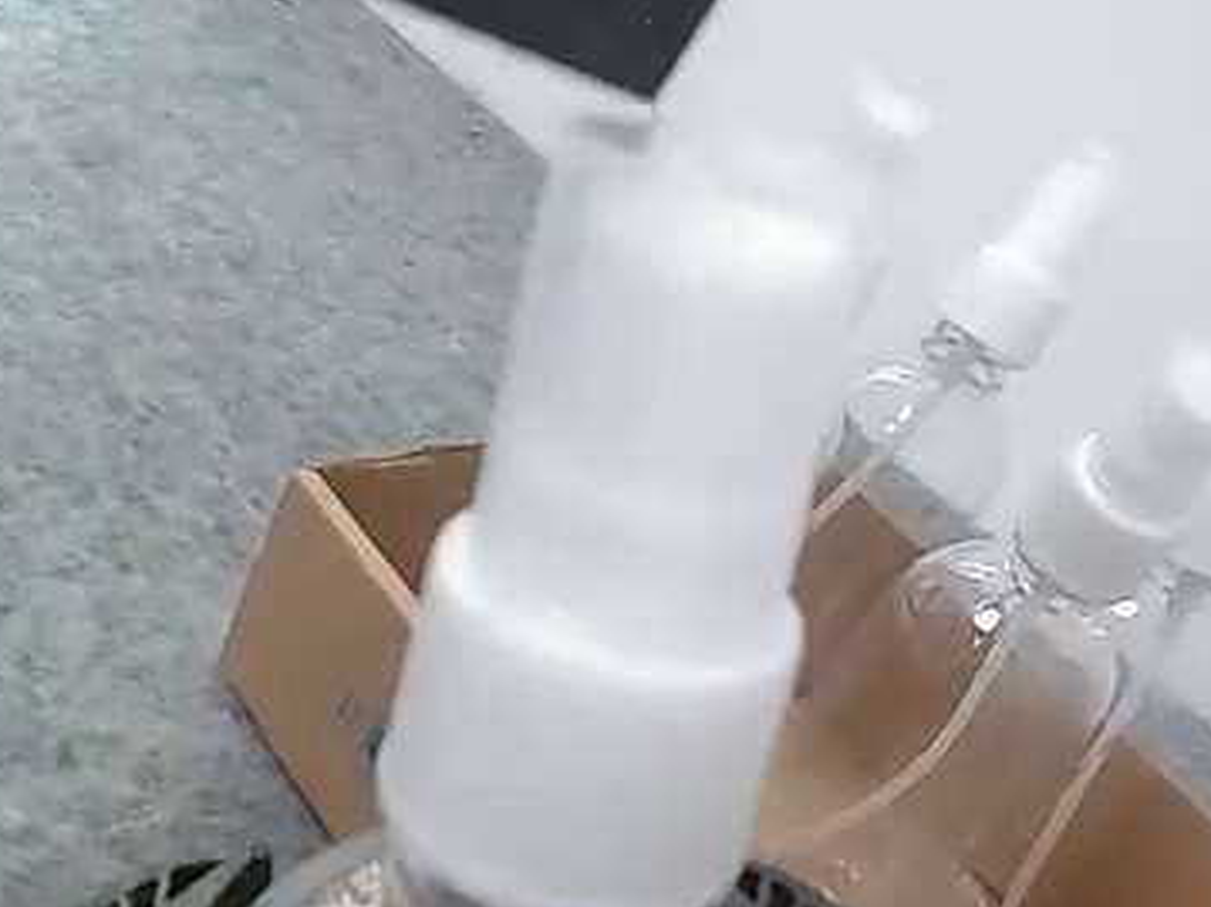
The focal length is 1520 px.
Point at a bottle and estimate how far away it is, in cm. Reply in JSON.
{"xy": [973, 689], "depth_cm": 26.3}
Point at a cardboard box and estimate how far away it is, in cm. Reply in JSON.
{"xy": [1151, 891], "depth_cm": 32.4}
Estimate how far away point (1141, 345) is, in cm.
47.0
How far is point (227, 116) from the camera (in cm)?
51.9
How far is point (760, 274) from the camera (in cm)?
8.5
